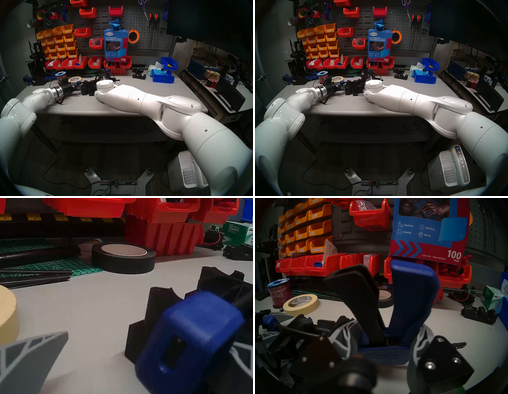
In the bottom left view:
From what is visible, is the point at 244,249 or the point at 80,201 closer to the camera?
the point at 80,201

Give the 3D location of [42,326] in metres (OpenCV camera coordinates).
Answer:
(-0.073, 0.027, 0.185)

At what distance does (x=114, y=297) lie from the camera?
0.249 m

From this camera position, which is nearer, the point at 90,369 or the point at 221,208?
the point at 90,369

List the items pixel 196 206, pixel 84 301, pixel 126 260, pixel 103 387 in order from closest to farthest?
pixel 103 387 → pixel 84 301 → pixel 126 260 → pixel 196 206

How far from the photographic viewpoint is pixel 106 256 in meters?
0.317

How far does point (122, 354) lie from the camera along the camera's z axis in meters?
0.164

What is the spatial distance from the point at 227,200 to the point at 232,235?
0.279 metres

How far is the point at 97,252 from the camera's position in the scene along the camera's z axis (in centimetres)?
32.6

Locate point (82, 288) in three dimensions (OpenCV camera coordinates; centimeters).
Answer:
(-5.4, -0.8, 26.2)

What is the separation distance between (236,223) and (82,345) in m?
0.645

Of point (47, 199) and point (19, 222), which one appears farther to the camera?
point (19, 222)

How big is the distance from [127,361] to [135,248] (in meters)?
0.261

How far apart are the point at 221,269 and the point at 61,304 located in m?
0.317

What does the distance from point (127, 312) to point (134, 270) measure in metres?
0.116

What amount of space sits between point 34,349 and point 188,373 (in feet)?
0.204

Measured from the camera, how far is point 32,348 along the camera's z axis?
0.294 ft

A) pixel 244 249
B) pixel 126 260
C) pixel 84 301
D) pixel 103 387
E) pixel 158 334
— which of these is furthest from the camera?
pixel 244 249

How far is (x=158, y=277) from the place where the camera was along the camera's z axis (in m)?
0.324

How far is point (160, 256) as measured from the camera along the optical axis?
44.2 centimetres

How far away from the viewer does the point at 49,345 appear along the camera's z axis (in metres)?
0.101

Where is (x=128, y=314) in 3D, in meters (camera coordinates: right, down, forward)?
(0.002, 0.019, 0.218)

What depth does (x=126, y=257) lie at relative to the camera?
31.4cm
